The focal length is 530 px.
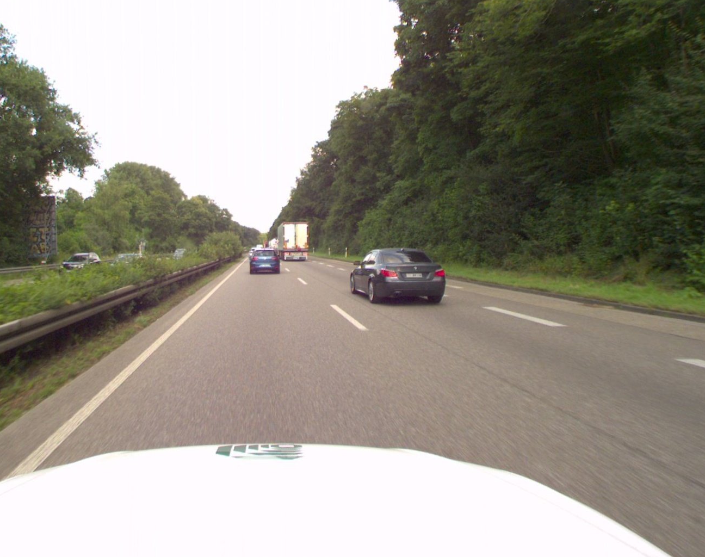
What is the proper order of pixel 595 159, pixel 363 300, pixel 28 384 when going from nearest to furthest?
1. pixel 28 384
2. pixel 363 300
3. pixel 595 159

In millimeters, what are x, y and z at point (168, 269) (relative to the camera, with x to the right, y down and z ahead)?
(-5261, -234, 14217)

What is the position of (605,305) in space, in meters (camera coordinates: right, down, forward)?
(5.89, 0.60, 14.28)

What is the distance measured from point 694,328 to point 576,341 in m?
2.70

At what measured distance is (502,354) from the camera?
773 centimetres

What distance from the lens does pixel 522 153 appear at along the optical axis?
83.2ft

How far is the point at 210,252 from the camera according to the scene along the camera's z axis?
30.4m

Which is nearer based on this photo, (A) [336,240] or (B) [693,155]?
(B) [693,155]

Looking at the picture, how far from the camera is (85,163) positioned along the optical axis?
128 feet

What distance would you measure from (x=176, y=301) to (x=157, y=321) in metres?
3.94

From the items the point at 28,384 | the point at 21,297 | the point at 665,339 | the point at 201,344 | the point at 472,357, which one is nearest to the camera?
the point at 28,384

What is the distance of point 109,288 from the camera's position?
28.8 ft

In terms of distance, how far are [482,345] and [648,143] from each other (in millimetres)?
13104

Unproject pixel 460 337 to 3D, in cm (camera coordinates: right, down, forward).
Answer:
(161, 91, 903)

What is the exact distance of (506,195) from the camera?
85.5 feet

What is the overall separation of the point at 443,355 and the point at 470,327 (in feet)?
9.14

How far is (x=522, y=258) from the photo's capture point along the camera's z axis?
2416 cm

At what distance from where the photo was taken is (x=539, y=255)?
24.4 metres

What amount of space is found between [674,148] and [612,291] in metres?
4.80

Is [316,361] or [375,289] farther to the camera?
[375,289]

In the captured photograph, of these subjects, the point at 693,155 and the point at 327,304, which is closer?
the point at 327,304

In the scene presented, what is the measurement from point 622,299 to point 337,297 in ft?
22.8

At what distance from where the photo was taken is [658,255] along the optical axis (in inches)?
689
